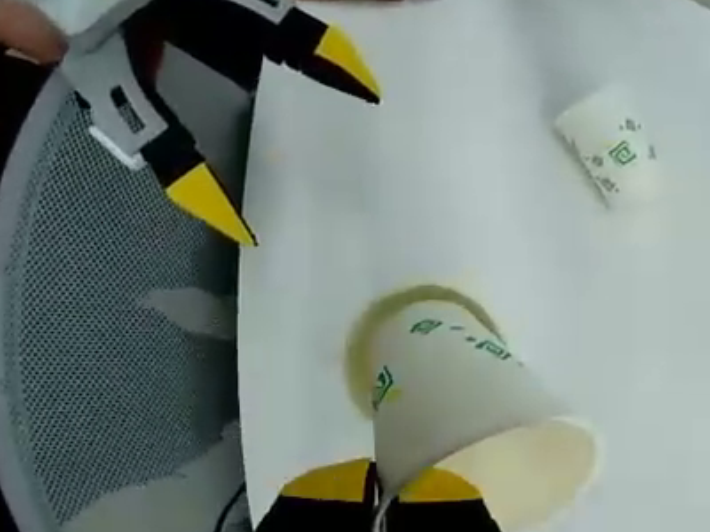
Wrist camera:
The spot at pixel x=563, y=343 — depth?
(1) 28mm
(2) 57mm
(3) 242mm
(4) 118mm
3
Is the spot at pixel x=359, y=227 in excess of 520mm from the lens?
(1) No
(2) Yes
1
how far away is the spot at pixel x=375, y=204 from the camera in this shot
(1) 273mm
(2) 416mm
1
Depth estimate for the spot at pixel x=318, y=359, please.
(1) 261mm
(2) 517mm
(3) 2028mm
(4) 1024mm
1
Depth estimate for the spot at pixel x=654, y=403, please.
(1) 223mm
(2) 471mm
1
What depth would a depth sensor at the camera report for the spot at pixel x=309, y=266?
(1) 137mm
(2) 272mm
2
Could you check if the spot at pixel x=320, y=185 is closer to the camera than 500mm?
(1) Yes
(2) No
1
